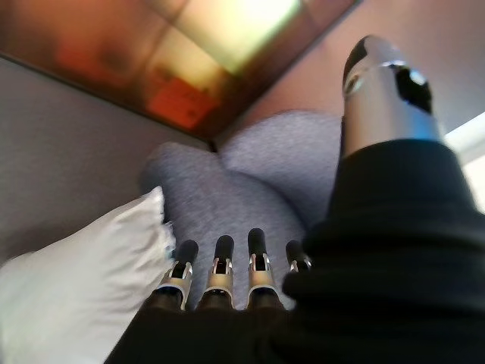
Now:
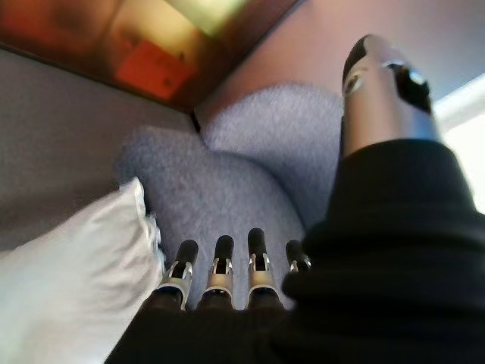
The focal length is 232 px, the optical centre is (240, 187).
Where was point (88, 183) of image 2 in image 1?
[113, 198]
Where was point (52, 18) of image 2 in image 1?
[99, 57]
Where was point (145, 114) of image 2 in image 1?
[170, 140]
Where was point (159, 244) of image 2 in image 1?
[173, 251]
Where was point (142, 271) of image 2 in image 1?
[153, 275]
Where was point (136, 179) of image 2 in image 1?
[157, 187]
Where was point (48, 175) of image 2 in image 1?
[79, 188]
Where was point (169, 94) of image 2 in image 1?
[192, 124]
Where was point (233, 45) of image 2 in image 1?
[252, 82]
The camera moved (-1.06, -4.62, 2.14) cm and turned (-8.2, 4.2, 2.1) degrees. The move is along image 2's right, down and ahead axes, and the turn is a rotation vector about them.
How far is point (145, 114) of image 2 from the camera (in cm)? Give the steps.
In image 1: (170, 140)
Lens distortion: small
Corrected for the turn = (170, 140) rotated by (8.2, -4.2, -2.1) degrees = (145, 106)
Shift in y = 106 − 114 = -8 px, too small to triangulate
Depth by eye ≈ 111.3 cm
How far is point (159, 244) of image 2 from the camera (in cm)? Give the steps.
In image 1: (173, 251)
Lens distortion: small
Corrected for the turn = (173, 251) rotated by (8.2, -4.2, -2.1) degrees = (158, 220)
Shift in y = 220 − 244 = -24 px
Pixels from centre = 220 − 187 = 33 px
Depth = (focal length × move down − pixels from centre × move ahead) ÷ shift = (232 × (-4.62) − 33 × 2.14) ÷ (-24) = (-1071.84 − 70.62) ÷ (-24) = -1142.46 ÷ (-24) = 47.6 cm
